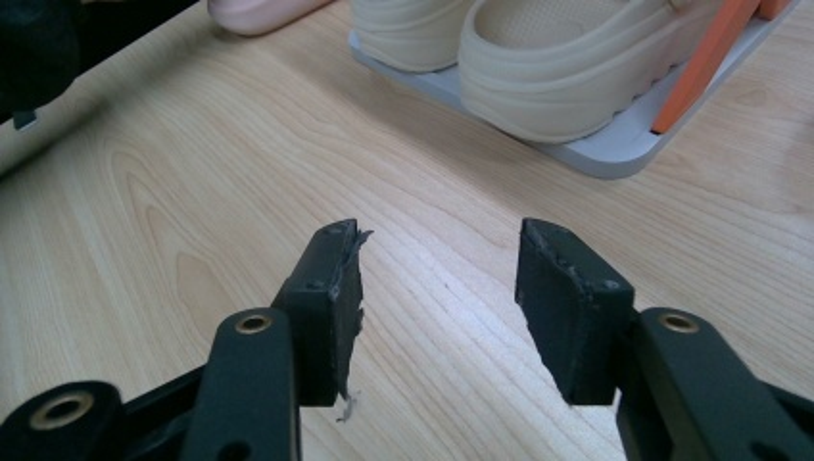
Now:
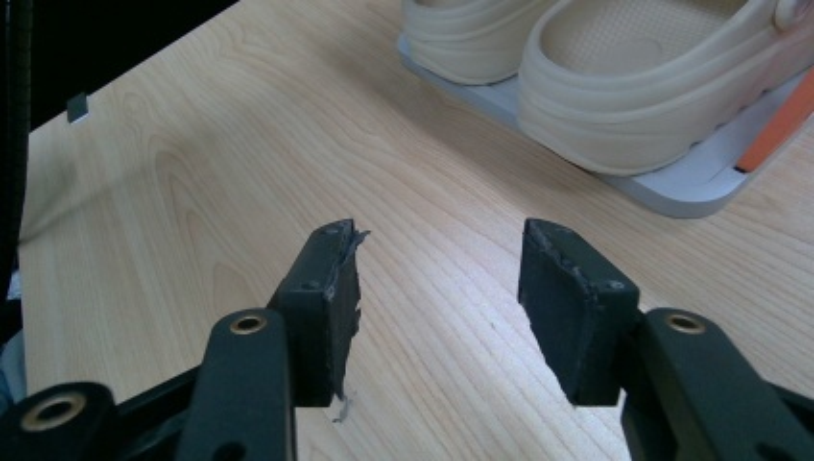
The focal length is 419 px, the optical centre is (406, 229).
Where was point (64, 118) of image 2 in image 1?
[10, 125]
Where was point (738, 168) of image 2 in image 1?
[653, 130]
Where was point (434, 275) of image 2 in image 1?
[391, 246]
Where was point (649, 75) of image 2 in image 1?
[568, 47]
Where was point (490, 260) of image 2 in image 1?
[442, 228]
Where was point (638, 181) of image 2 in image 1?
[570, 147]
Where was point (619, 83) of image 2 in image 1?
[543, 55]
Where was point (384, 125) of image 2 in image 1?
[339, 115]
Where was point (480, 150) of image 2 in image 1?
[430, 132]
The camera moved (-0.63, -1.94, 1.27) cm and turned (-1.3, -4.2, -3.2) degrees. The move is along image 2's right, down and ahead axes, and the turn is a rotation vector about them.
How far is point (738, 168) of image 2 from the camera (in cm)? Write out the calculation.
Match in image 1: (653, 130)
Lens distortion: small
Without the rotation = (653, 130) rotated by (1.3, 4.2, 3.2) degrees = (704, 130)
Parallax in y = 130 - 168 = -38 px
Pixels from centre = 130 - 229 = -99 px
Depth = (focal length * move down - pixels from centre * move ahead) / parallax = (419 * (-1.94) - (-99) * 1.27) / (-38) = (-812.86 - (-125.73)) / (-38) = -687.13 / (-38) = 18.1 cm
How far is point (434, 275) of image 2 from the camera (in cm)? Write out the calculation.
Match in image 1: (391, 246)
Lens distortion: small
Without the rotation = (391, 246) rotated by (1.3, 4.2, 3.2) degrees = (421, 236)
Parallax in y = 236 - 275 = -39 px
Pixels from centre = 236 - 229 = 7 px
Depth = (focal length * move down - pixels from centre * move ahead) / parallax = (419 * (-1.94) - 7 * 1.27) / (-39) = (-812.86 - 8.89) / (-39) = -821.75 / (-39) = 21.1 cm
